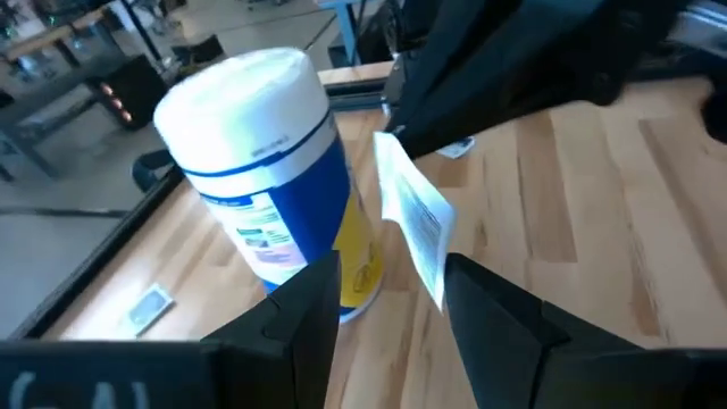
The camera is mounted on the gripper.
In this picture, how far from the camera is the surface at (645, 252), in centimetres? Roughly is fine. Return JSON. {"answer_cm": 32}
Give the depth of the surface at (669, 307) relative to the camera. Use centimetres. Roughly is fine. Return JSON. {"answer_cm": 28}
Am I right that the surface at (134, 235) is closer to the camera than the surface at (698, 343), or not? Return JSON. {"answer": false}
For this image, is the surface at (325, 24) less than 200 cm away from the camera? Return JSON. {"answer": false}
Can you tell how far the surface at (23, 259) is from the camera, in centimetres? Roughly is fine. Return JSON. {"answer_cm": 243}
